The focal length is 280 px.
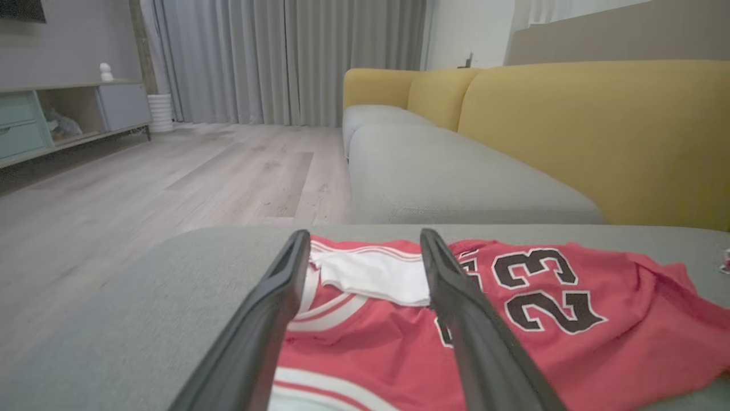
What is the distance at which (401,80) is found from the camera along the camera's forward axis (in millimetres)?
2576

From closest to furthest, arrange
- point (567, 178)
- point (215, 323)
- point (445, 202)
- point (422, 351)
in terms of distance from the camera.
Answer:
point (422, 351) → point (215, 323) → point (445, 202) → point (567, 178)

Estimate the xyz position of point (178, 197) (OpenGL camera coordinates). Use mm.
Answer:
(-926, 98, -1368)

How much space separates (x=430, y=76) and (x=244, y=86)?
2.279 meters

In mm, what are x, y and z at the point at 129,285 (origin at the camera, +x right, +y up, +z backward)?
(-260, -75, -299)

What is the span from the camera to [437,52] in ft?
9.049

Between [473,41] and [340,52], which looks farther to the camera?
[340,52]

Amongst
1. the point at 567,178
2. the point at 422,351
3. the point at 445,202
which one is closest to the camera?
the point at 422,351

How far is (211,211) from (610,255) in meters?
1.367

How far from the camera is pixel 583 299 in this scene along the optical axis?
250 millimetres

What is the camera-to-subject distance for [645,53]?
858mm

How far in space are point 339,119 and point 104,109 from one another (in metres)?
2.281

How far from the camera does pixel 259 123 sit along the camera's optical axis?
3434 millimetres

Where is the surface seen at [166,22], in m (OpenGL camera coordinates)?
(-2.137, 2.101, -2.881)

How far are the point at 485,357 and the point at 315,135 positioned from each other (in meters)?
3.102

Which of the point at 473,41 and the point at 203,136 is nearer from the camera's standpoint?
the point at 473,41

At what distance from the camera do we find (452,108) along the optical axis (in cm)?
162.6

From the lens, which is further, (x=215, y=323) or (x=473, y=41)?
(x=473, y=41)

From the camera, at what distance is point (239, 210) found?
1285mm

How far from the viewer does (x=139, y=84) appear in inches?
85.83

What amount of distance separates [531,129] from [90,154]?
2754 mm

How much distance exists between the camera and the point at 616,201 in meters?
0.662

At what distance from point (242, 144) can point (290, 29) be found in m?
1.601
